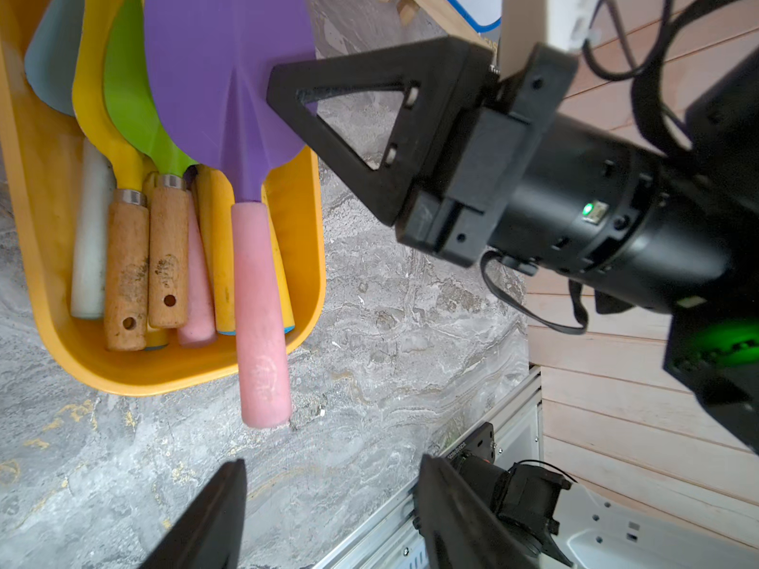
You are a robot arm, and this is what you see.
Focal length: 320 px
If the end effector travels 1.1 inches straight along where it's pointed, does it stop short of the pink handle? yes
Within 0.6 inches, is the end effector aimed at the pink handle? no
